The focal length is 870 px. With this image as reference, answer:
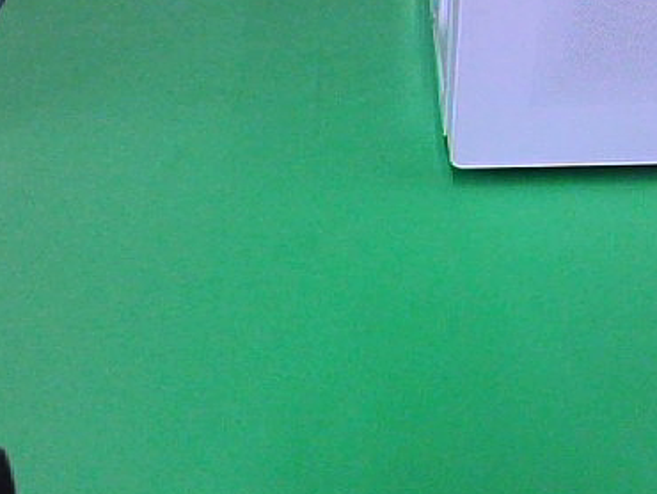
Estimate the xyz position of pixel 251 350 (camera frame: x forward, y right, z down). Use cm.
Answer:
(46.9, -4.1, 5.6)

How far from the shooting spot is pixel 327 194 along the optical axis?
1.822 ft

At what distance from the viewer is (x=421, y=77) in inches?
25.13

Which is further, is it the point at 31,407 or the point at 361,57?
the point at 361,57

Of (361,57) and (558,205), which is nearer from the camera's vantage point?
(558,205)

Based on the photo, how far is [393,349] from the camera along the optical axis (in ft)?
1.52

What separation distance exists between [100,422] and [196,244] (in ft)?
0.42

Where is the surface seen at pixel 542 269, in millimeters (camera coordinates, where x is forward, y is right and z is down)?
(495, 122, 13)

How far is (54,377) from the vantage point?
467mm

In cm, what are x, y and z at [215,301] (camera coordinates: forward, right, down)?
(49.7, -6.3, 3.1)

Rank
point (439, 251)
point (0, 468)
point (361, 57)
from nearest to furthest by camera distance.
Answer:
point (0, 468)
point (439, 251)
point (361, 57)

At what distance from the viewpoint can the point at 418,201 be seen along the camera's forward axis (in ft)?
1.78

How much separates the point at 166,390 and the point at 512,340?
183mm

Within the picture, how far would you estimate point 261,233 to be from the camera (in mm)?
533

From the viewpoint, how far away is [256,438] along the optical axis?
430 mm

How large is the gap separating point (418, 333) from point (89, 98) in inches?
12.64

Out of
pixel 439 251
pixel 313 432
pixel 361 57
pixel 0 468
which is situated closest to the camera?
pixel 0 468

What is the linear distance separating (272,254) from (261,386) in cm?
9.6

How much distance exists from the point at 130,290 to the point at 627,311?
278 mm

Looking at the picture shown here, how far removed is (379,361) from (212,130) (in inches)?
9.13

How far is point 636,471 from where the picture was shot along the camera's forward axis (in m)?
0.40

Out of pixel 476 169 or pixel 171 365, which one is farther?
pixel 476 169

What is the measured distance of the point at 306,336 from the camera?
473 mm
